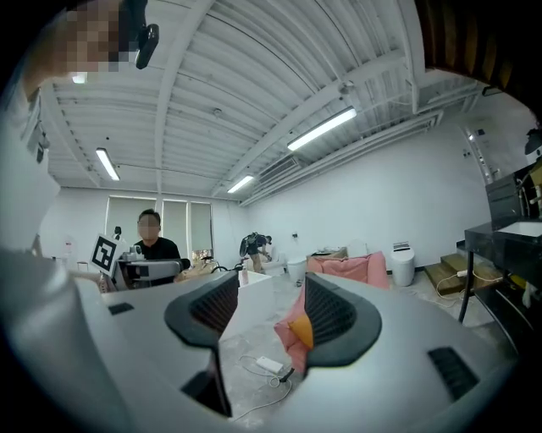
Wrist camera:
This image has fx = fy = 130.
Q1. How much distance separates the camera from pixel [381, 177] in metres?
A1. 2.01 m

Q2. How much distance separates the camera from pixel [256, 139] in metres?
A2. 2.23 m

Q3. How much distance separates the camera from pixel [168, 209] in metres?
A3. 3.49 m

